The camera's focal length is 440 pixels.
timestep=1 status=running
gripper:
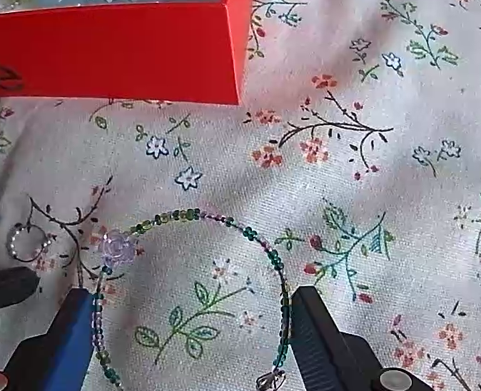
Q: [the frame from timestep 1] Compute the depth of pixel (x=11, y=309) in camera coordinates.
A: About 14.7cm.
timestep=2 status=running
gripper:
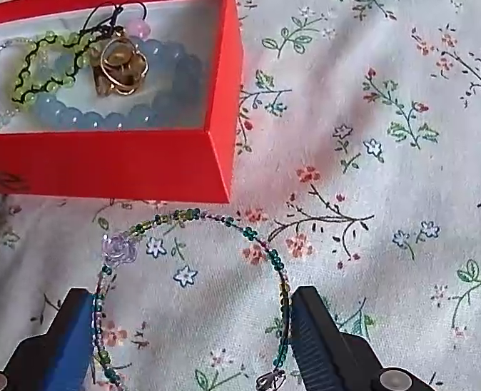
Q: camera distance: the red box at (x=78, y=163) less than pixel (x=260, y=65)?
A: Yes.
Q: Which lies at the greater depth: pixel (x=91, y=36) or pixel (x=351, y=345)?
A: Pixel (x=91, y=36).
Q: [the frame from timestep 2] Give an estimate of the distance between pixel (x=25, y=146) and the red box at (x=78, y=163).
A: About 2.3cm.
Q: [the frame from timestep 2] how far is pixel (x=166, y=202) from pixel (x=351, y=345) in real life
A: About 12.8cm.
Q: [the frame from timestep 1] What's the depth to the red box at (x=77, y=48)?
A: About 15.3cm.
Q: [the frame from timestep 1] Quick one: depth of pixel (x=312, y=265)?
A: About 15.6cm.
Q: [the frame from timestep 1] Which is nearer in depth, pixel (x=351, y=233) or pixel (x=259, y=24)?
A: Pixel (x=351, y=233).
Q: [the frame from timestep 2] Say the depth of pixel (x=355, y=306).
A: About 17.5cm.
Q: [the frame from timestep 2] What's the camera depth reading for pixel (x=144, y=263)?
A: About 18.8cm.
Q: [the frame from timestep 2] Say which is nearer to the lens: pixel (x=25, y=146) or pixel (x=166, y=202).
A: Pixel (x=25, y=146).
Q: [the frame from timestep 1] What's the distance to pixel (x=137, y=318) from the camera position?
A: About 14.8cm.
